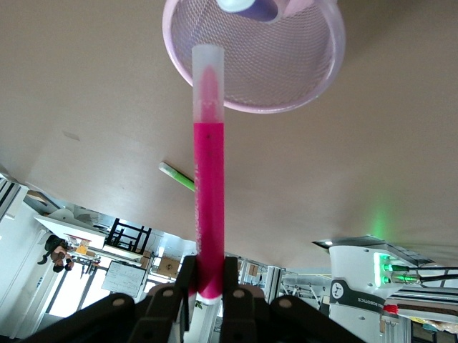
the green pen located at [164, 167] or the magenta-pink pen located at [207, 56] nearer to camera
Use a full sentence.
Of the two, the green pen located at [164, 167] and the magenta-pink pen located at [207, 56], the one nearest the camera is the magenta-pink pen.
